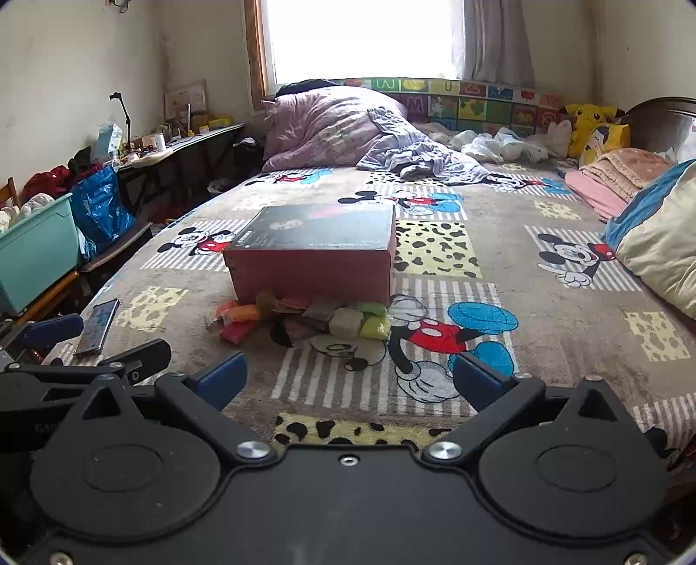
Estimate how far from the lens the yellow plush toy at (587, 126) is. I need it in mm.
About 1334 mm

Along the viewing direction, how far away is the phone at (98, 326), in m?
About 0.520 m

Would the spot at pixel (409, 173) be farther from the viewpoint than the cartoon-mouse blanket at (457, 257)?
Yes

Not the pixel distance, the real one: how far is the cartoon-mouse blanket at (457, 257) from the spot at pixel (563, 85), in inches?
About 70.6 in

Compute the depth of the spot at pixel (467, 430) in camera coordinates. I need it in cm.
About 6.1 cm

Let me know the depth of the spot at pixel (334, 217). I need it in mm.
About 613 mm

